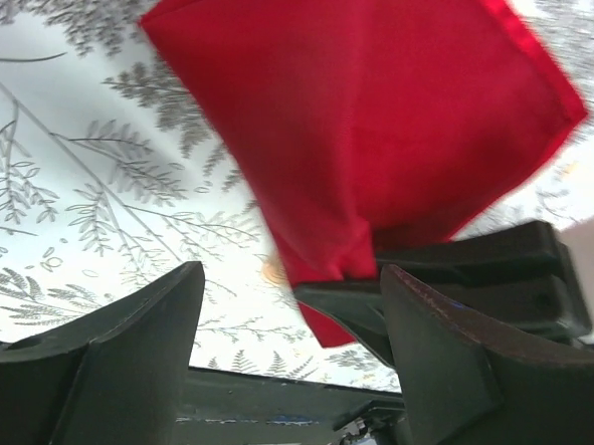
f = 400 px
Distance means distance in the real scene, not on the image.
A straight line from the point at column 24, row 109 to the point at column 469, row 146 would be 0.20 m long.
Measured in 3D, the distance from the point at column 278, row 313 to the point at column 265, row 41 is 0.18 m.
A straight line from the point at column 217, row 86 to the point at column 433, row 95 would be 0.10 m long.
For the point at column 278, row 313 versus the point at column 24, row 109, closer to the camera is the point at column 24, row 109.
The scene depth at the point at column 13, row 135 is 0.13 m.
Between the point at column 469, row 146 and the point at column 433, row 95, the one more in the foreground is the point at column 433, row 95.
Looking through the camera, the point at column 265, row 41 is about 0.13 m away.
